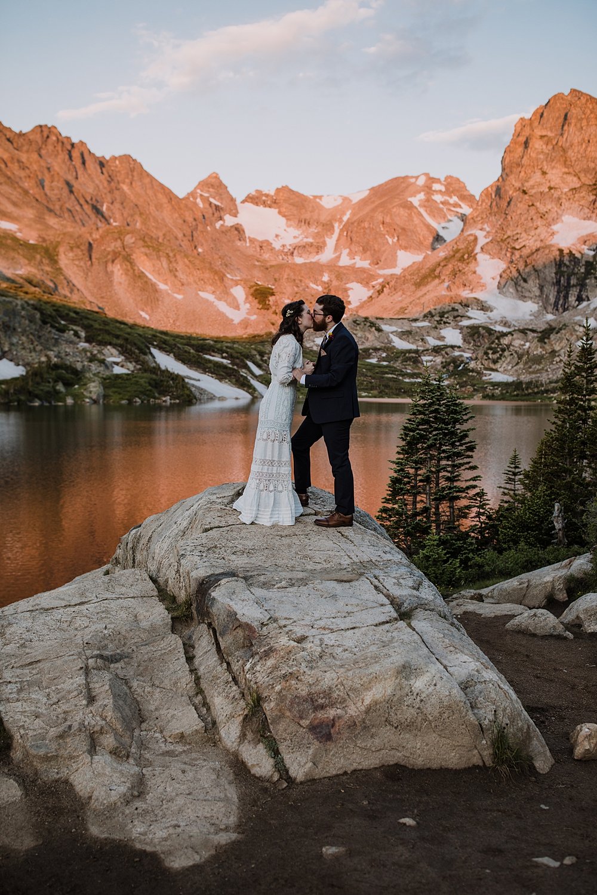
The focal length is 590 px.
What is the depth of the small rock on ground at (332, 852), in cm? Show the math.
Edge pixels: (321, 851), (347, 851)
Actual span ≈ 22.1 cm
Span in the image = 347 - 321 = 26 px
Depth = focal length * actual span / span in the image = 590 * 22.1 / 26 = 501.5 cm
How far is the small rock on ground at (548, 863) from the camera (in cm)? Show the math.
Edge pixels: (532, 858), (560, 865)
Actual span ≈ 24.4 cm
Span in the image = sqrt((560 - 532)^2 + (865 - 858)^2) = 29 px
Depth = focal length * actual span / span in the image = 590 * 24.4 / 29 = 496.4 cm
